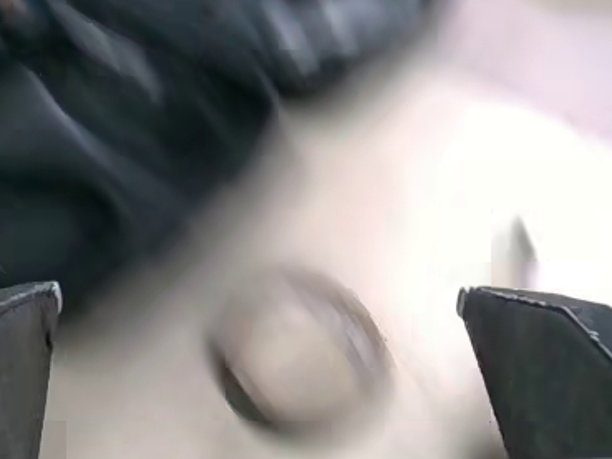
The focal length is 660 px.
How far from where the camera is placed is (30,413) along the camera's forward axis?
0.263 feet

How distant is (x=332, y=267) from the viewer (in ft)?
0.73

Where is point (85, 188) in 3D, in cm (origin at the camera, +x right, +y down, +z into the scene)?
(-7.3, -1.4, 21.1)

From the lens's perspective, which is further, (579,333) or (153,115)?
(153,115)

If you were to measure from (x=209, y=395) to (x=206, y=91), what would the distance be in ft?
0.38

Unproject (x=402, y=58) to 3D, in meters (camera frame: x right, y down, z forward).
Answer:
(0.040, -0.073, 0.298)

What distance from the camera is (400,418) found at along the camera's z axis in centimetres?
19.4

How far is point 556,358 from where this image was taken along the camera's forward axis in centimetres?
8.1

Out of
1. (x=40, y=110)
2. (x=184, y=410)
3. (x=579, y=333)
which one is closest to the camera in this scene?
(x=579, y=333)

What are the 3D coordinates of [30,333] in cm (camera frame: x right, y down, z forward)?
(-3.7, 1.4, 8.3)

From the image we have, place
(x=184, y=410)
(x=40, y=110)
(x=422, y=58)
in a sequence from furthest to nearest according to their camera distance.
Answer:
(x=422, y=58), (x=40, y=110), (x=184, y=410)

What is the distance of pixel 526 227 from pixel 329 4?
0.410 feet

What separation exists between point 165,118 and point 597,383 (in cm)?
19.3

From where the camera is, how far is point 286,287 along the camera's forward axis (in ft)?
0.70

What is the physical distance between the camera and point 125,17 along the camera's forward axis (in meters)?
0.26

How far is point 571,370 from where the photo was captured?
7.8 centimetres

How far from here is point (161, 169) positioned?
225 mm

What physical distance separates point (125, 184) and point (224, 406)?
0.08 m

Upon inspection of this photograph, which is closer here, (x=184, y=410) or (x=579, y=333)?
(x=579, y=333)

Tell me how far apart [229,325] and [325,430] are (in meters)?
0.04

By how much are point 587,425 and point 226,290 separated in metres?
0.15

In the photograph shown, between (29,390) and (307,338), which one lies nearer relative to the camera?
(29,390)

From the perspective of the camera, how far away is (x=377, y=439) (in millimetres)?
189
